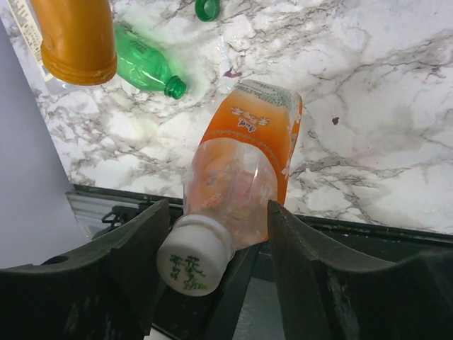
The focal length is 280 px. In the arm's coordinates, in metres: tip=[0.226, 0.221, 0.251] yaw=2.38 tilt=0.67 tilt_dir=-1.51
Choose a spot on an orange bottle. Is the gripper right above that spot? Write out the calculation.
Orange bottle: at (78, 46)
Where the gripper would land: (217, 208)
Offset right in the image ≈ -0.005 m
Offset up in the image ≈ 0.081 m
Image right, in the arm's axes = (cos(yaw), sin(yaw)) = (cos(2.38), sin(2.38)) = (-0.724, 0.690)
Image up, in the arm's axes = (-sin(yaw), cos(yaw)) = (-0.690, -0.724)
Move = offset right * image right + offset up * image up = -0.005 * (-0.724, 0.690) + 0.081 * (-0.690, -0.724) = (-0.052, -0.062) m
Goal = tip + move = (0.226, 0.221) + (-0.052, -0.062) = (0.174, 0.159) m
Distance to move = sqrt((-0.052)^2 + (-0.062)^2) = 0.081 m
Lined up (within 0.02 m)? 0.081 >= 0.02, so no
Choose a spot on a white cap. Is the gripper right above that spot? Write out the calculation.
White cap: at (192, 258)
Where the gripper would land: (217, 208)
Offset right in the image ≈ 0.012 m (as if seen from straight overhead; perspective puts the point's pixel left of the landing spot)
Offset up in the image ≈ 0.002 m
Image right, in the arm's axes = (cos(yaw), sin(yaw)) = (cos(2.38), sin(2.38)) = (-0.724, 0.690)
Image up, in the arm's axes = (-sin(yaw), cos(yaw)) = (-0.690, -0.724)
Move = offset right * image right + offset up * image up = 0.012 * (-0.724, 0.690) + 0.002 * (-0.690, -0.724) = (-0.010, 0.007) m
Goal = tip + move = (0.226, 0.221) + (-0.010, 0.007) = (0.216, 0.228) m
Distance to move = sqrt((-0.010)^2 + 0.007^2) = 0.012 m
Lined up (within 0.02 m)? 0.012 < 0.02, so yes
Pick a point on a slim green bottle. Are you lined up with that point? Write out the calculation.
Slim green bottle: at (144, 67)
Where the gripper would land: (217, 208)
Offset right in the image ≈ -0.231 m
Offset up in the image ≈ 0.054 m
Image right, in the arm's axes = (cos(yaw), sin(yaw)) = (cos(2.38), sin(2.38)) = (-0.724, 0.690)
Image up, in the arm's axes = (-sin(yaw), cos(yaw)) = (-0.690, -0.724)
Move = offset right * image right + offset up * image up = -0.231 * (-0.724, 0.690) + 0.054 * (-0.690, -0.724) = (0.130, -0.198) m
Goal = tip + move = (0.226, 0.221) + (0.130, -0.198) = (0.356, 0.023) m
Distance to move = sqrt(0.130^2 + (-0.198)^2) = 0.237 m
Lined up (within 0.02 m)? 0.237 >= 0.02, so no
